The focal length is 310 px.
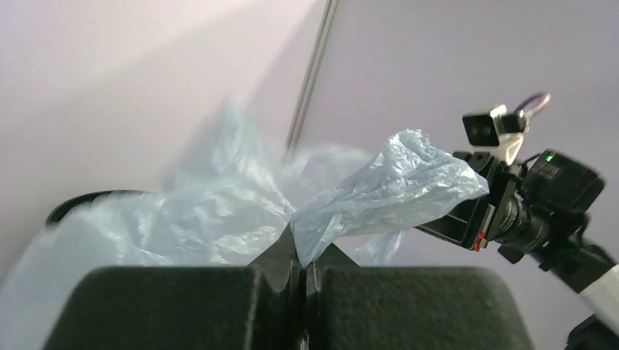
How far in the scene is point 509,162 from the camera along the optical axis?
31.6 cm

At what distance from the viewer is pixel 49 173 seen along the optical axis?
1.862ft

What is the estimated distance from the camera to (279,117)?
99.5 cm

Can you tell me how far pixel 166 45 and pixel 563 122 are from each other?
33.01 inches

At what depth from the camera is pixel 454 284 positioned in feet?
0.109

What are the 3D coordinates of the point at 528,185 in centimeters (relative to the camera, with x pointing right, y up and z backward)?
(23.5, -0.8, -33.6)

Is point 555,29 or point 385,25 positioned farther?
point 385,25

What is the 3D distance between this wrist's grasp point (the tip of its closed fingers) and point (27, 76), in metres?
0.592

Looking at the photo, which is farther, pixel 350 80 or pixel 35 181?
pixel 350 80

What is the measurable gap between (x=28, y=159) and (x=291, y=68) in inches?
26.06

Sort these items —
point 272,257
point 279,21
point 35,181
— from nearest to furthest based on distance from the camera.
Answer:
point 272,257 < point 35,181 < point 279,21

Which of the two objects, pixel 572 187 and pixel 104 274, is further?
pixel 572 187

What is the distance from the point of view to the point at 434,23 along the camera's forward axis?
77.5 cm

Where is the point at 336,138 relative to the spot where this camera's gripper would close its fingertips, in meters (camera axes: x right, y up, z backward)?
(0.080, 0.142, -0.830)

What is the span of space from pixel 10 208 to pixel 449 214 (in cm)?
70.6

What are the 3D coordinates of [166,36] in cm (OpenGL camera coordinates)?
(-29.2, 28.7, -62.7)

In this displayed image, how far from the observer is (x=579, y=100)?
24.68 inches

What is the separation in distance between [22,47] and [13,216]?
29.5cm

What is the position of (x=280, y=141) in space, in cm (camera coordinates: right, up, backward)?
(-10.1, 12.4, -104.6)

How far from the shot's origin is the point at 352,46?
91.2 cm

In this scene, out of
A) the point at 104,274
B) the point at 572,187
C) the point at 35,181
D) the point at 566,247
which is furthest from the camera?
the point at 35,181

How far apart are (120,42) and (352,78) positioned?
0.592m

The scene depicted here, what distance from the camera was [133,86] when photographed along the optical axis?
2.031 feet

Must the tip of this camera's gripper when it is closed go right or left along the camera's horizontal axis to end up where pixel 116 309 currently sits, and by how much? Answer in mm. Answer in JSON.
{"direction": "left", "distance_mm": 18}

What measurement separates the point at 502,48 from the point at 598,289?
0.548 metres

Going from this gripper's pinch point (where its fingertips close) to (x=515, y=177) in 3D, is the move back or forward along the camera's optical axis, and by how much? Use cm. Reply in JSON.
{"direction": "forward", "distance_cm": 15.4}

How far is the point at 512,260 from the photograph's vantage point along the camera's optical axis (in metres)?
0.400
